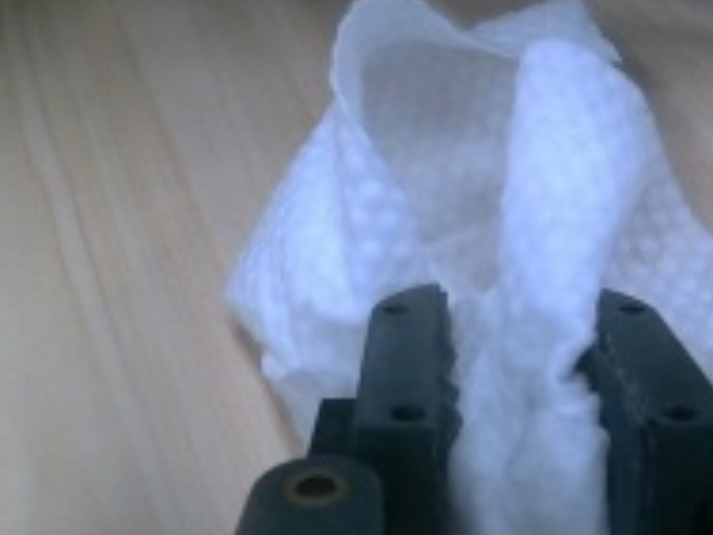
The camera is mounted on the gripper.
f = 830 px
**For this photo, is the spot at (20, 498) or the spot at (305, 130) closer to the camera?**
The spot at (20, 498).

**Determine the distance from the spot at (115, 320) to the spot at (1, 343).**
0.022 metres.

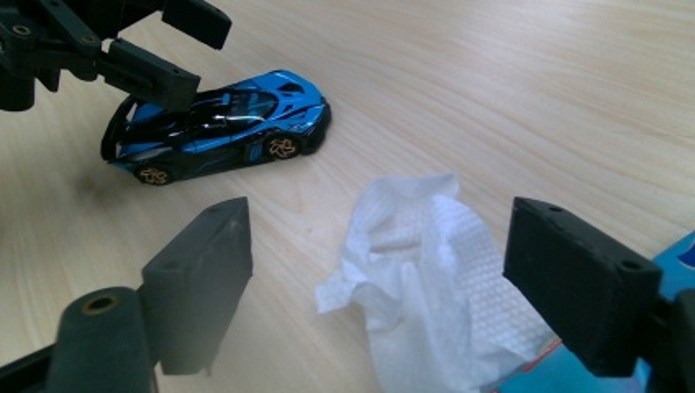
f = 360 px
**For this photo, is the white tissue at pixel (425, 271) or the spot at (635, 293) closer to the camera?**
The spot at (635, 293).

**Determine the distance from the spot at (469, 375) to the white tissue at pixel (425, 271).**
0.038 metres.

